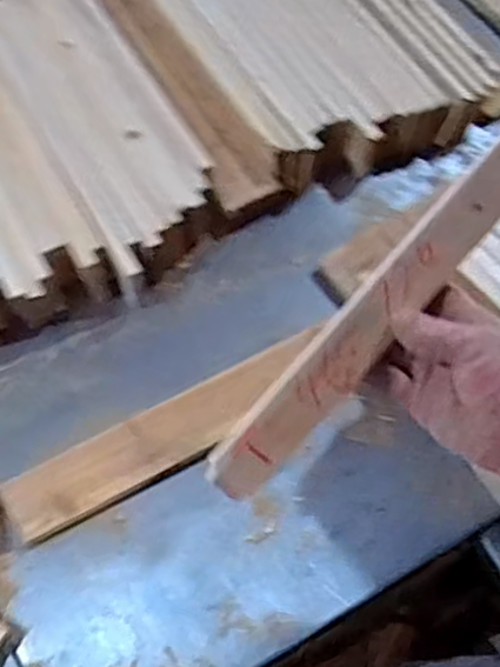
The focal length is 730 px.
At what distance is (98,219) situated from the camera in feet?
3.114

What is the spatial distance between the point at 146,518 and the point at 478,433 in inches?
17.99

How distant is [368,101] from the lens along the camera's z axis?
1029 millimetres

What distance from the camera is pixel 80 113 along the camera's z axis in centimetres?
102.0

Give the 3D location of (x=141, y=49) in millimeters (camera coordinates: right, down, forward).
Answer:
(-154, -400, 1124)

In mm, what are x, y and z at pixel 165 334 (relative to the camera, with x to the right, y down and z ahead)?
(-110, 4, 964)

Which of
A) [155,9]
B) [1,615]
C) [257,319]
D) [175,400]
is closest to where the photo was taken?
[1,615]

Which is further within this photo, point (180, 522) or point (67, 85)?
point (67, 85)

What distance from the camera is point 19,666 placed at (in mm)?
748

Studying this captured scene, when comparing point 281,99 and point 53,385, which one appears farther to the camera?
point 281,99

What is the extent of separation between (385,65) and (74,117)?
1.445ft

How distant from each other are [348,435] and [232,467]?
401mm

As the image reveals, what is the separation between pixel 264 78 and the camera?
105.5cm

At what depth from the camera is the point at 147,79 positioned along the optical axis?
1077mm

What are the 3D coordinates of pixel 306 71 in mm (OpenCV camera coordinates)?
(79, -356, 1071)

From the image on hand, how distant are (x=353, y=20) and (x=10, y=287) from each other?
2.110 feet

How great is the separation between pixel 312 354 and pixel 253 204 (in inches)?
21.42

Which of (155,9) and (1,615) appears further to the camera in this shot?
(155,9)

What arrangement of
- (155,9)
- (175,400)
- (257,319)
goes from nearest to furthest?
(175,400) → (257,319) → (155,9)

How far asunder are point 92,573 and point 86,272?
36.9 cm

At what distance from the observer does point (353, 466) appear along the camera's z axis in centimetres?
85.8

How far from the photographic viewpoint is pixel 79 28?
3.637 ft

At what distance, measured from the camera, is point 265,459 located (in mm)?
502
